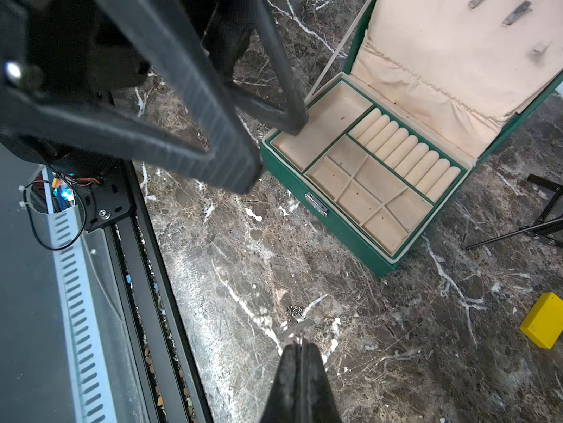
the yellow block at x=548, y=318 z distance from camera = 28.6 centimetres
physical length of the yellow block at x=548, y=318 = 6.3 centimetres
